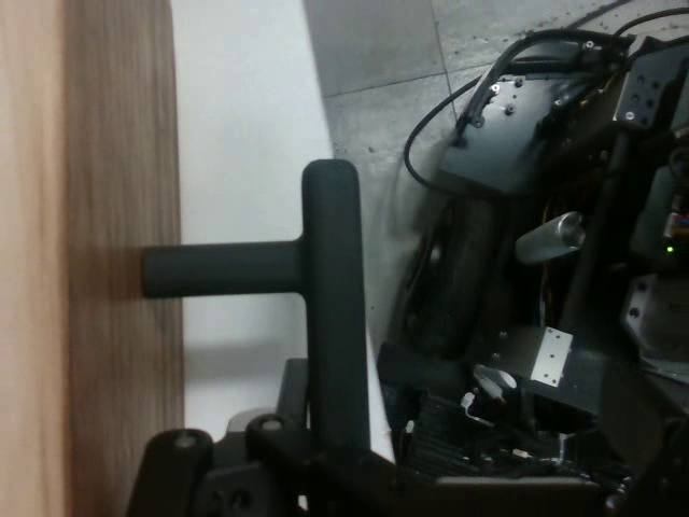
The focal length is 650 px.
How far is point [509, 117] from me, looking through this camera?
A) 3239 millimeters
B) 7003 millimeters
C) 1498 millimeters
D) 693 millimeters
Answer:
D)
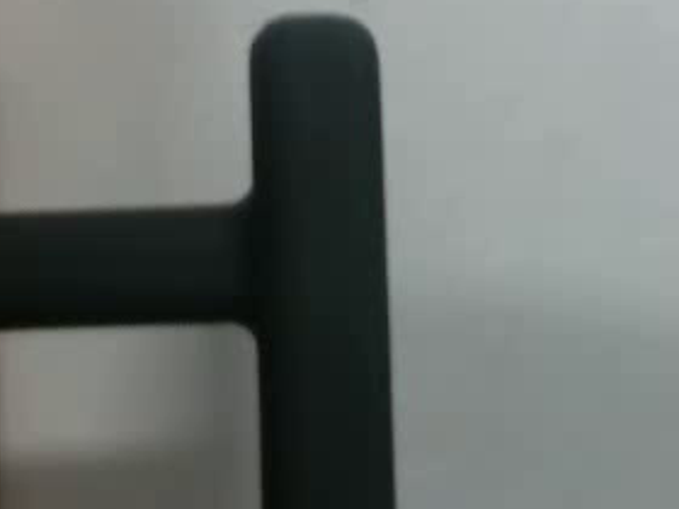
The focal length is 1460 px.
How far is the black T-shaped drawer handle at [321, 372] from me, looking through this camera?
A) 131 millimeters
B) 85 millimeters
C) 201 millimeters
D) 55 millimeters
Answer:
A)
